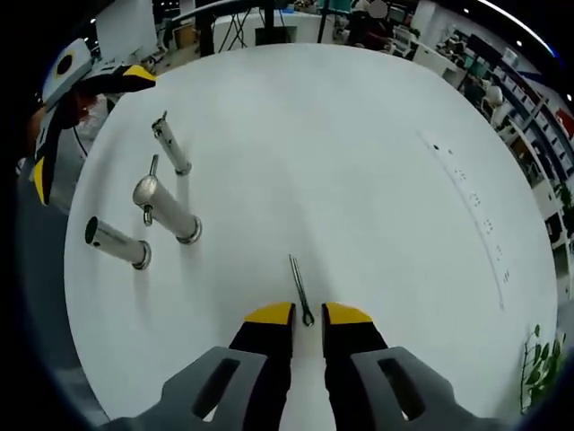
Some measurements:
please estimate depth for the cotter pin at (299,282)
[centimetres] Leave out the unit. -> 13.1
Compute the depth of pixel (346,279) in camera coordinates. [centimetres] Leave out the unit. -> 13.4
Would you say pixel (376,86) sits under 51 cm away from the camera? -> yes
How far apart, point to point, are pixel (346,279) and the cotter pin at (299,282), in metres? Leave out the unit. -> 0.036
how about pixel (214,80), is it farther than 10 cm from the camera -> yes
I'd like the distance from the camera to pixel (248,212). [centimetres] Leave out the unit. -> 15.1
